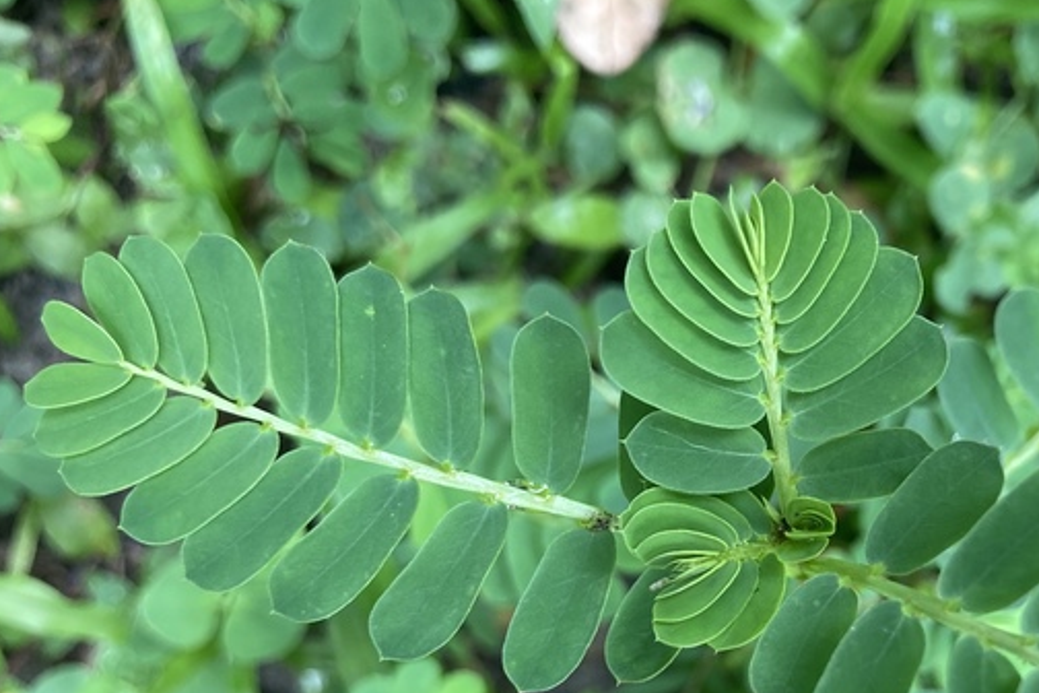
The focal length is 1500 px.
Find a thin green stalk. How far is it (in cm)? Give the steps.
Pixel: (394, 460)
Edges: (122, 366), (609, 526)
Size in pixels = sqrt((609 - 122)^2 + (526 - 366)^2) = 513 px
Actual size: about 3.7 cm
Distance = focal length * actual size / size in pixels = 1500 * 3.7 / 513 = 10.8 cm
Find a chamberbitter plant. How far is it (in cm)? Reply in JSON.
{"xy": [749, 541], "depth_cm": 10.8}
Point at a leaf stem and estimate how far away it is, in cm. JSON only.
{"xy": [1025, 652], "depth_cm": 11.0}
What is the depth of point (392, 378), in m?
0.113
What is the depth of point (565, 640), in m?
0.107
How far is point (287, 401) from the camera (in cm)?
11.4
